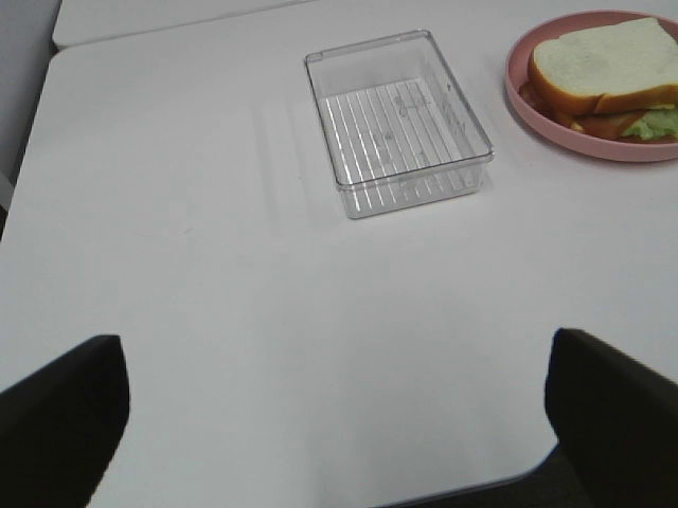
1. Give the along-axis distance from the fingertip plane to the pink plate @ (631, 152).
33.7cm
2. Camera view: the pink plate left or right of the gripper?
Right
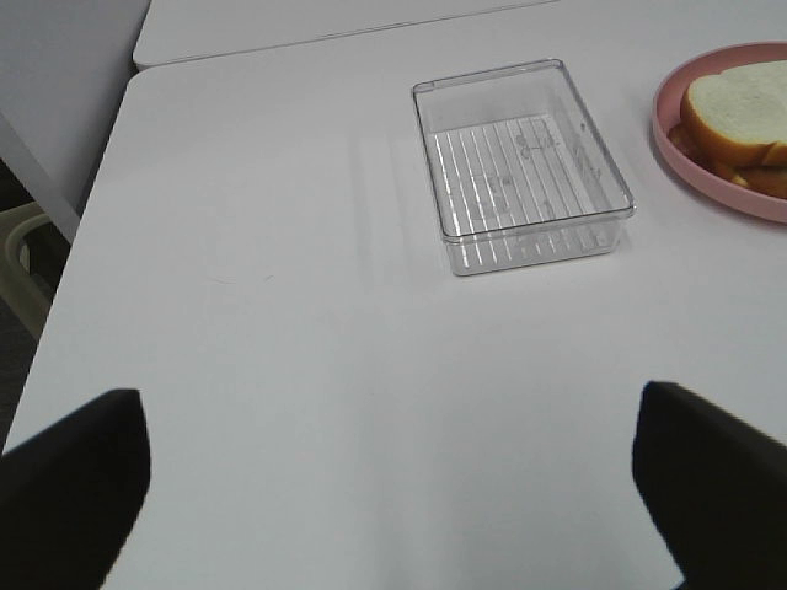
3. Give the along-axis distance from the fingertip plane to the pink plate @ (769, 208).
31.2cm
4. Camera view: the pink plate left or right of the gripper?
Right
